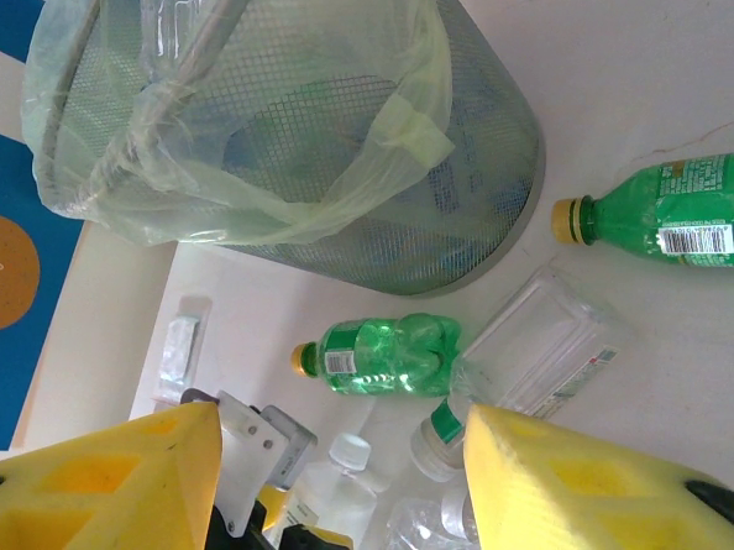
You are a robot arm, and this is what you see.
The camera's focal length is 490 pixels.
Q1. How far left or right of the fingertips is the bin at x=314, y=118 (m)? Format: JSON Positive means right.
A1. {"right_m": -0.012}

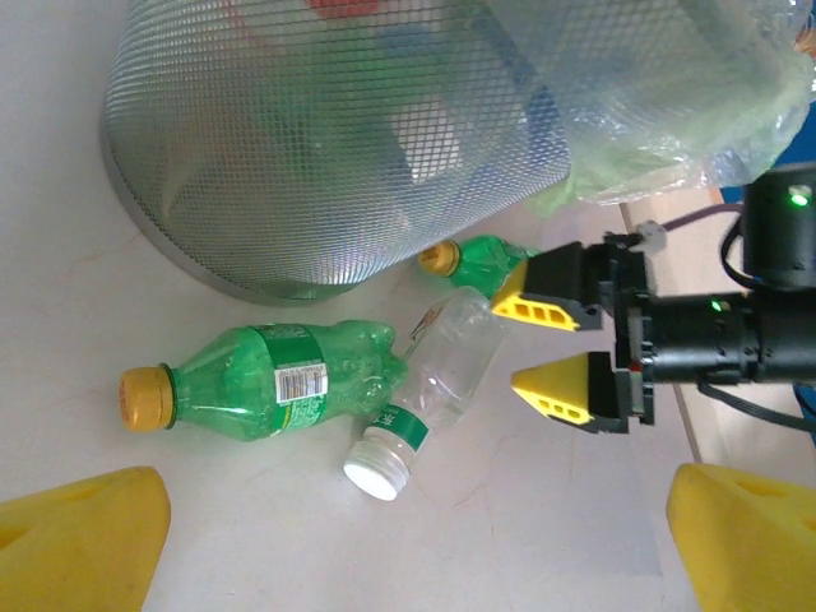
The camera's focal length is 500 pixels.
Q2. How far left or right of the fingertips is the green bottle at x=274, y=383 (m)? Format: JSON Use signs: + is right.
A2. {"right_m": -0.070}

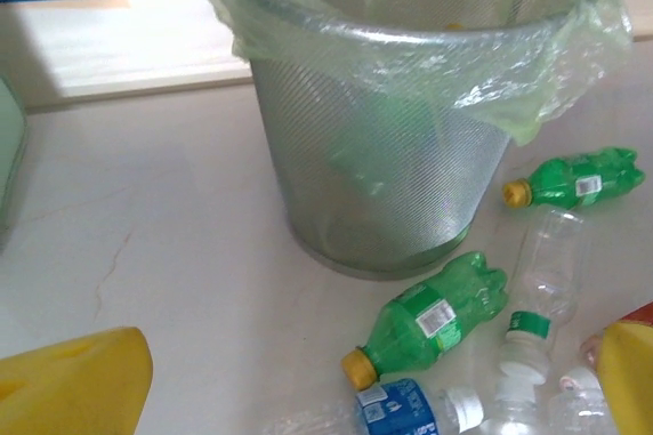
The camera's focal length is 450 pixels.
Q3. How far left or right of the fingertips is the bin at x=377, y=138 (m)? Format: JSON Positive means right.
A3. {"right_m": 0.004}

